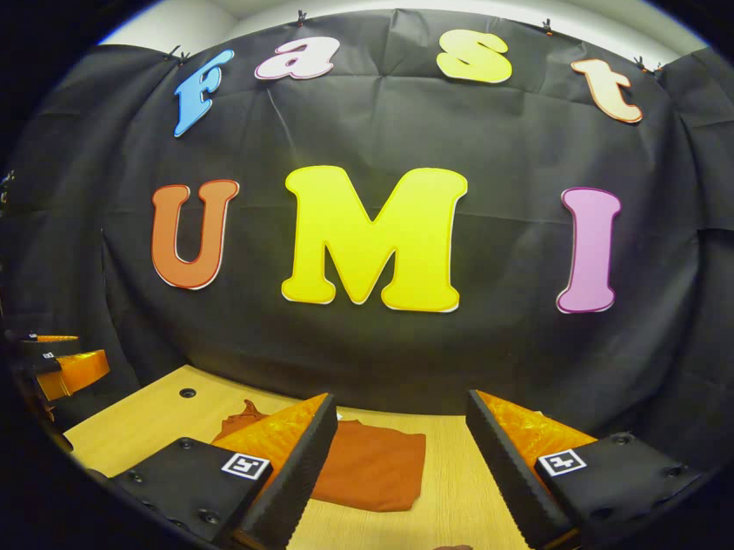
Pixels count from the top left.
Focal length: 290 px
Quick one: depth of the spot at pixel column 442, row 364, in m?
0.568 meters
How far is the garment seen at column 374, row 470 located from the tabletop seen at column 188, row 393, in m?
0.567 meters
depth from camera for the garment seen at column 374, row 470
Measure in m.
0.422 meters
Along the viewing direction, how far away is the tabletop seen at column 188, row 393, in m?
0.618 meters
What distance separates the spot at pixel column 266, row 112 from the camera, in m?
0.526 meters
